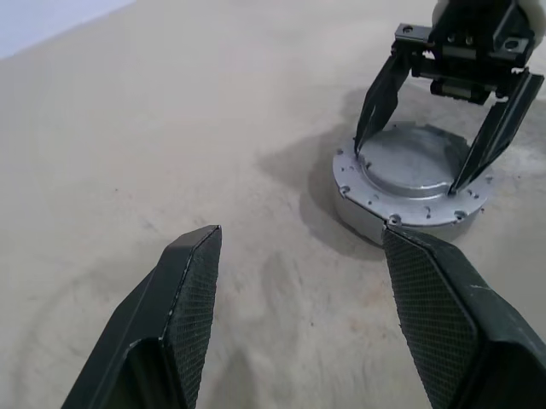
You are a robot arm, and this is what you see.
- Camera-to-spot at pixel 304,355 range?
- 16.5 centimeters.
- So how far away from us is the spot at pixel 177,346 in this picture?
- 6.3 centimeters.
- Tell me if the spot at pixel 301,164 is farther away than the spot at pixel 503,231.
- Yes.
